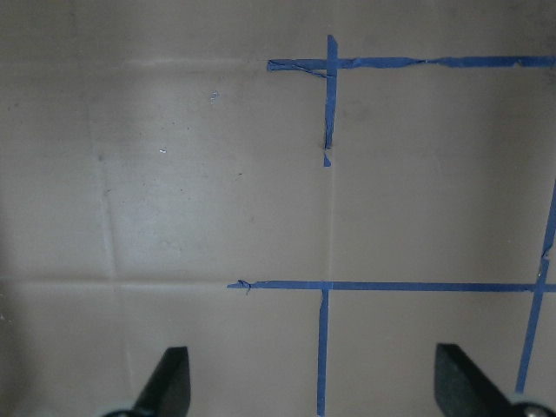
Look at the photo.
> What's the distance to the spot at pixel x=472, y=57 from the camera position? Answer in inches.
15.3 inches
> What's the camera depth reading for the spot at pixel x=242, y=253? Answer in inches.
18.1 inches
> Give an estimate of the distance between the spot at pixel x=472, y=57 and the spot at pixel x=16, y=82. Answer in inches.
18.1 inches
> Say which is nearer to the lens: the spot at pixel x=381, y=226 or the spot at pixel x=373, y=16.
the spot at pixel x=373, y=16
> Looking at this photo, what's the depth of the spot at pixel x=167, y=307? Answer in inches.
19.1 inches
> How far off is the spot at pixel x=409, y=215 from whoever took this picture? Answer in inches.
17.2 inches
